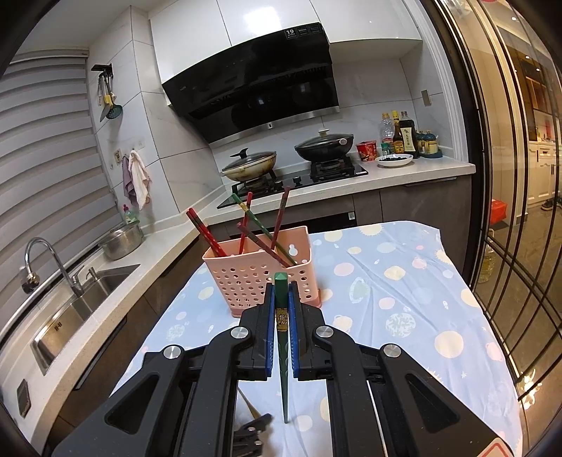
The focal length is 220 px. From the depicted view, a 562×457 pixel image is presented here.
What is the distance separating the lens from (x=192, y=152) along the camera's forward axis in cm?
119.2

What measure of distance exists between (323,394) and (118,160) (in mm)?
1367

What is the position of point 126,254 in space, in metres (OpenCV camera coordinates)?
(-0.770, 0.087, 0.873)

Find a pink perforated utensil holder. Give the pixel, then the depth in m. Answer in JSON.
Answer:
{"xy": [245, 277], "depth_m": 0.365}

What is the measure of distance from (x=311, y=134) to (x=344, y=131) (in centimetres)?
21.4

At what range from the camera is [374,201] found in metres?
0.856

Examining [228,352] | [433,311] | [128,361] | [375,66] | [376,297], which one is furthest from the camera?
[375,66]

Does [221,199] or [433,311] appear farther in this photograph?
[221,199]

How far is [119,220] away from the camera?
1.072 m

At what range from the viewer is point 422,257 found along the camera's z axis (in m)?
0.414

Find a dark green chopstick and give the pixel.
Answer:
[285,379]

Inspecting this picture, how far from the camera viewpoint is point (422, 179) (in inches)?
29.98

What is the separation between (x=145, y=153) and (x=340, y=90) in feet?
3.944

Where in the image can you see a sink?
(84, 299)

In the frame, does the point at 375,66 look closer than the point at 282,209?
No

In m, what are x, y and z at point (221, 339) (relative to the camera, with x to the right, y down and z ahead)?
(-0.022, 0.038, 0.071)

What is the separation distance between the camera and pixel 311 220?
942 millimetres

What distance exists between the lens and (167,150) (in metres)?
0.957

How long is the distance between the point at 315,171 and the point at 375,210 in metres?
0.394

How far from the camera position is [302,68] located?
0.830 metres
